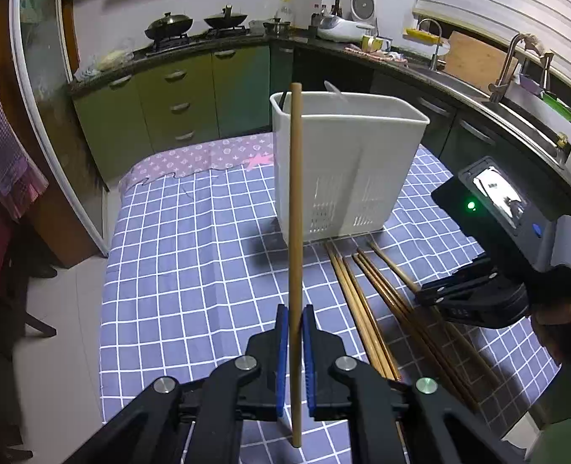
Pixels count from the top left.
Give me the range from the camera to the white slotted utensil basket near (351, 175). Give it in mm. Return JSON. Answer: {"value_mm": 237}
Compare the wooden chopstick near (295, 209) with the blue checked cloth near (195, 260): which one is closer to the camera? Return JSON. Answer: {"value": "wooden chopstick"}
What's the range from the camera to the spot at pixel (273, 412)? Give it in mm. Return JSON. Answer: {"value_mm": 60}
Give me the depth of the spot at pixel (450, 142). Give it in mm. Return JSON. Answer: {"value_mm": 736}
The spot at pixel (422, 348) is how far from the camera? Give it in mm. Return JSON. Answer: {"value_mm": 213}
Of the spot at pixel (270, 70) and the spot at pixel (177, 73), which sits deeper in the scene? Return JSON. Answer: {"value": "spot at pixel (270, 70)"}
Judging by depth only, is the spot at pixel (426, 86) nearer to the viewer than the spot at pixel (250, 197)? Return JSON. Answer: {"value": false}
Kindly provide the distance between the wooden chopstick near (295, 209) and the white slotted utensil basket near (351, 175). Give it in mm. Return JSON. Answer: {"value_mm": 142}
